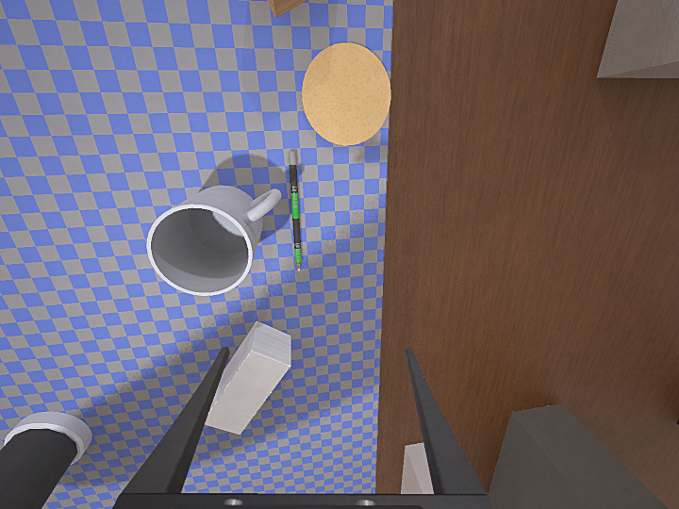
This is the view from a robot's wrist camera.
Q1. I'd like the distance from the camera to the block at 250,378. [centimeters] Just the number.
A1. 34.2

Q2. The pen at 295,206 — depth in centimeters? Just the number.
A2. 32.6

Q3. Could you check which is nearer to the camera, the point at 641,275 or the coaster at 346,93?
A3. coaster at 346,93

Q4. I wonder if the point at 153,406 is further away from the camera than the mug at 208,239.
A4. Yes

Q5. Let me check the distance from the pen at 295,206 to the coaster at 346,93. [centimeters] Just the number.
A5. 13.0

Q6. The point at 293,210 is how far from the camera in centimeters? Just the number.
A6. 32.7

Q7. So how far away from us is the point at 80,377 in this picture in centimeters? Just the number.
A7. 37.3

